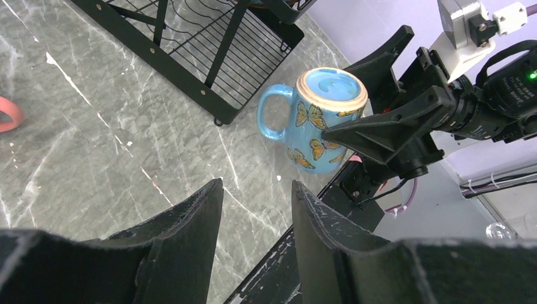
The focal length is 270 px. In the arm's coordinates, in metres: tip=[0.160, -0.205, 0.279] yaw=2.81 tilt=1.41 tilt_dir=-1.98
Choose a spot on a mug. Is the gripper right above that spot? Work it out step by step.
Mug: at (327, 97)
Where the gripper would land: (169, 254)
Offset right in the image ~ 0.103 m
Offset up in the image ~ 0.142 m
Image right, in the arm's axes = (cos(yaw), sin(yaw)) = (cos(2.81), sin(2.81)) = (-0.946, 0.326)
Image up, in the arm's axes = (-sin(yaw), cos(yaw)) = (-0.326, -0.946)
Move = offset right * image right + offset up * image up = 0.103 * (-0.946, 0.326) + 0.142 * (-0.326, -0.946) = (-0.144, -0.101) m
Goal = tip + move = (0.160, -0.205) + (-0.144, -0.101) = (0.016, -0.306) m
Distance to move = sqrt((-0.144)**2 + (-0.101)**2) = 0.176 m
Lined up (within 0.02 m)? 0.176 >= 0.02, so no
